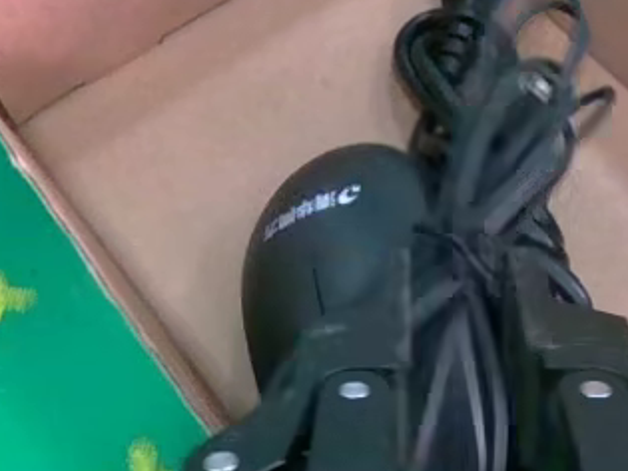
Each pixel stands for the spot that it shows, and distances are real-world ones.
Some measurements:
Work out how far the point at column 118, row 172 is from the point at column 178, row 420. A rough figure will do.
The Euclidean distance from the point at column 118, row 172 to the point at column 178, row 420 measures 8 cm.

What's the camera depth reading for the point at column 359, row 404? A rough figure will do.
The camera sees the point at column 359, row 404 at a depth of 11 cm.

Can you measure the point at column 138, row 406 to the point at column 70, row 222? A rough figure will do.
Straight-line distance, the point at column 138, row 406 to the point at column 70, row 222: 5 cm.

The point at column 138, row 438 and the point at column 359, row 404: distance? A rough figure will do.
Measured in 3D, the distance from the point at column 138, row 438 to the point at column 359, row 404 is 15 cm.

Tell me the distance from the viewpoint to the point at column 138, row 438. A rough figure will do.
Measured from the camera, the point at column 138, row 438 is 24 cm away.

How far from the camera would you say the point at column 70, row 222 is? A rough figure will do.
The point at column 70, row 222 is at a depth of 23 cm.

